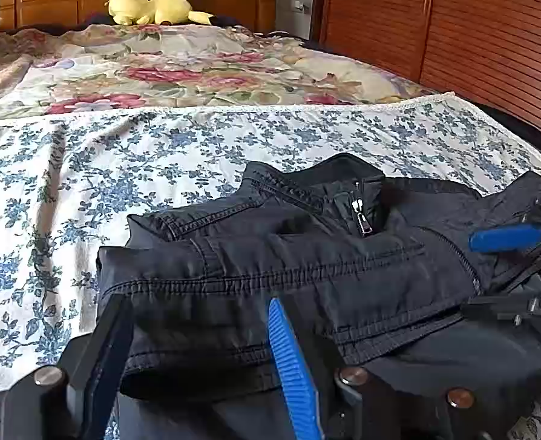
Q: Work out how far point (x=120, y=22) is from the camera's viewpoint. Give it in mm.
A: 1344 millimeters, roughly.
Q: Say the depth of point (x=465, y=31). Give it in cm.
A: The depth is 97.3 centimeters.
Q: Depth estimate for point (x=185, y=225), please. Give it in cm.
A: Point (x=185, y=225) sits about 30.5 centimeters away.
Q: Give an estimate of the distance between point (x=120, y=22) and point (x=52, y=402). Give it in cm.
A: About 166.8 centimeters.
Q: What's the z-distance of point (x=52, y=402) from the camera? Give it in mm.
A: Maybe 61 millimeters.
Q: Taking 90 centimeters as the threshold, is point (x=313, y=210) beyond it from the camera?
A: No
